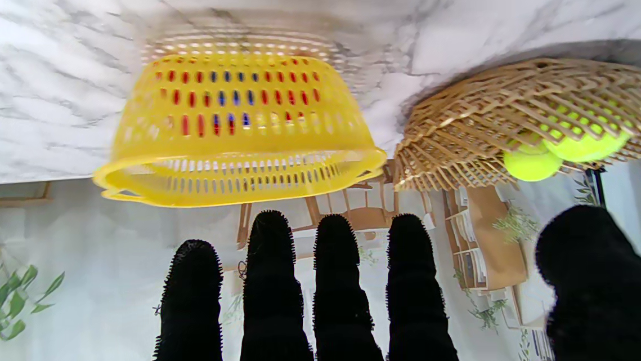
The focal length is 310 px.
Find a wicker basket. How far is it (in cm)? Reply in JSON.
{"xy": [474, 121], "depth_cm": 23.5}
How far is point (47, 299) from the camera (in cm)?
51.3
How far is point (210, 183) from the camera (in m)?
0.278
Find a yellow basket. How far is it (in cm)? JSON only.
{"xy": [244, 130], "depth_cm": 14.7}
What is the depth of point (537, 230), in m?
1.090
